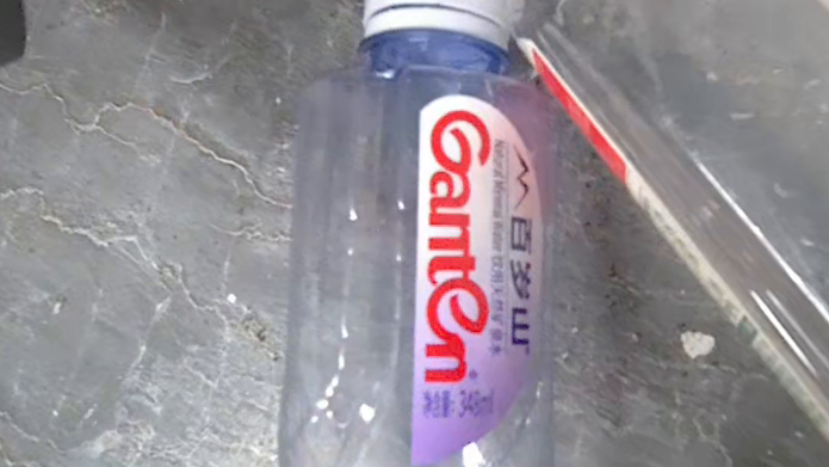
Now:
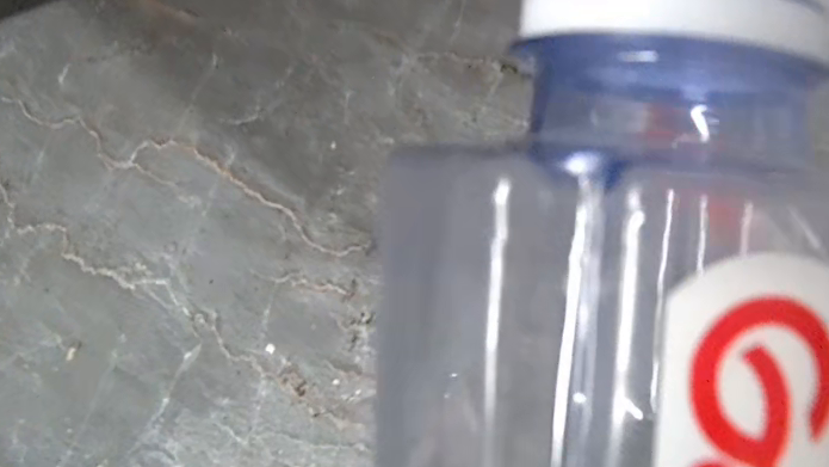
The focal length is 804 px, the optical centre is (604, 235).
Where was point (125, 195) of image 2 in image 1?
[93, 156]
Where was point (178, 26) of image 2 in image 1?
out of view
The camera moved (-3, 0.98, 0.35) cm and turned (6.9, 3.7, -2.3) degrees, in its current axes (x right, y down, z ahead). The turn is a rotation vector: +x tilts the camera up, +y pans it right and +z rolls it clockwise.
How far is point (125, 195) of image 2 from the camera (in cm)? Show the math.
In image 1: (93, 156)
Lens distortion: small
With the camera's turn undone = (93, 156) rotated by (-6.9, -3.7, 2.3) degrees = (22, 229)
Shift in x = 22 - 125 = -103 px
Pixels from centre = 22 - 604 = -582 px
Depth = (focal length * move right - pixels from centre * move ahead) / shift = (804 * (-3) - (-582) * 0.35) / (-103) = (-2412 - (-203.7)) / (-103) = -2208.3 / (-103) = 21.4 cm
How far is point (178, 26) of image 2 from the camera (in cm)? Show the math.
In image 1: out of view, so can't triangulate
Estimated depth: about 22.2 cm
